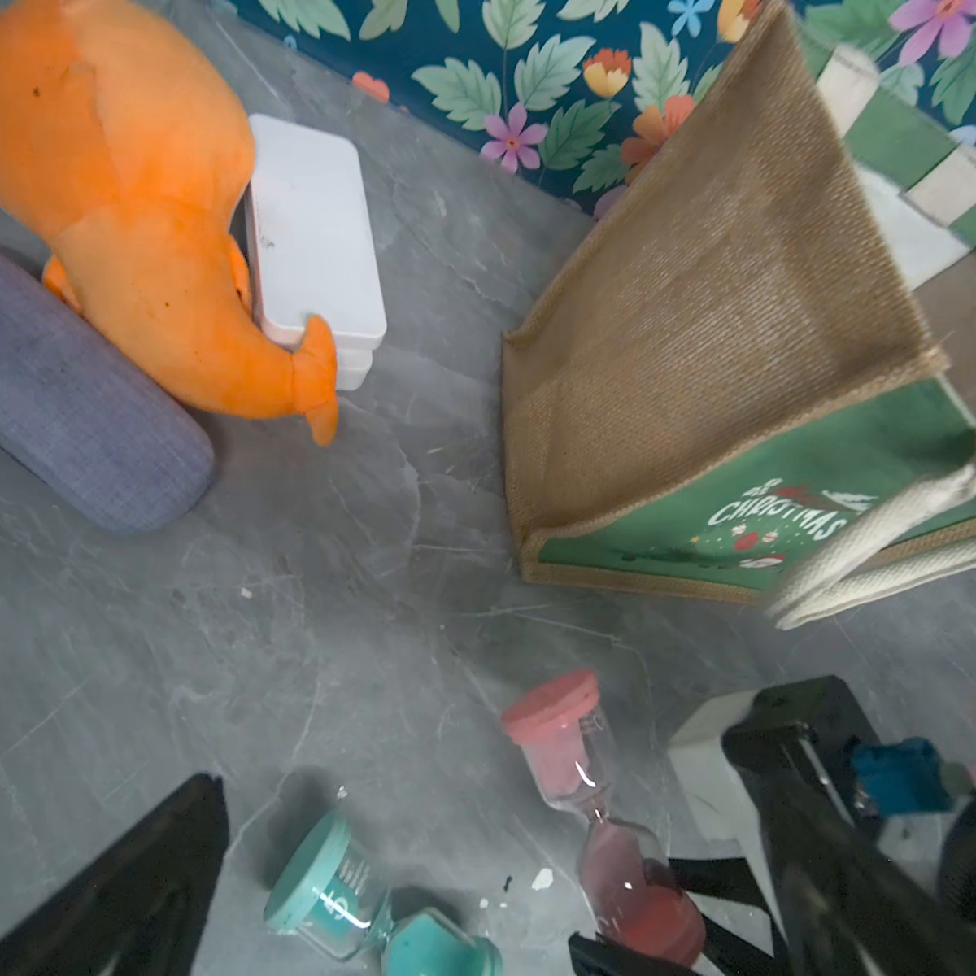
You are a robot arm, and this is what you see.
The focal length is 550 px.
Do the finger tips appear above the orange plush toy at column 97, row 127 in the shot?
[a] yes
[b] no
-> b
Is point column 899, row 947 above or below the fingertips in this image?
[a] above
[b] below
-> b
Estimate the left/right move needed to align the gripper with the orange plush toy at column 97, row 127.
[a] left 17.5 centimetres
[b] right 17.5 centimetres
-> a
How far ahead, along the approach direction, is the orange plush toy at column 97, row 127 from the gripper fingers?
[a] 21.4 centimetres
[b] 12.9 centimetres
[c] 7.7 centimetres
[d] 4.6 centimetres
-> a
